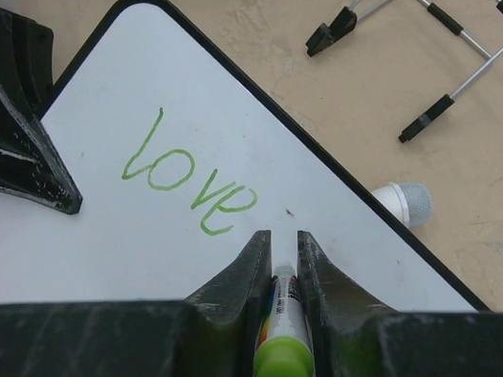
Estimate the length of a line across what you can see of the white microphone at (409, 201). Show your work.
Real size ≈ 4.8 cm
Edges: (390, 182), (427, 219)
Size in the image = √((427 - 390)² + (219 - 182)²) = 52 px
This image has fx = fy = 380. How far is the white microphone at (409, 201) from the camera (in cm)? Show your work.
Distance = focal length · real size / size in the image = 380 · 4.8 / 52 = 35.1 cm
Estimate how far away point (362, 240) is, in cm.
21.1
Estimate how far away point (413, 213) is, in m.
0.346
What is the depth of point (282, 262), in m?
0.217
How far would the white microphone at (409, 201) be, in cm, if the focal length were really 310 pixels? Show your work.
Distance = focal length · real size / size in the image = 310 · 4.8 / 52 = 28.6 cm
